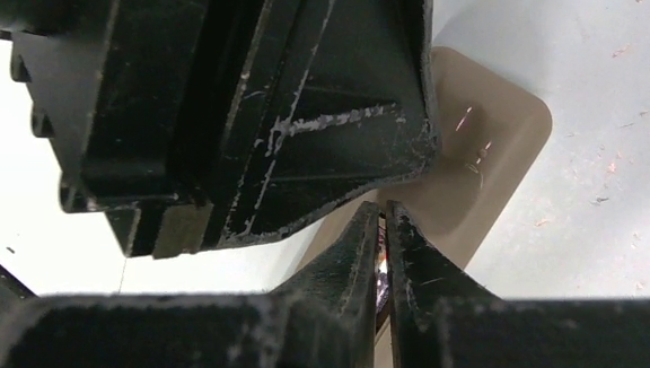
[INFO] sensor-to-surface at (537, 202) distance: 16 cm
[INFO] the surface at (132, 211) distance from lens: 7 cm
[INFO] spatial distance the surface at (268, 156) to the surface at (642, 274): 15 cm
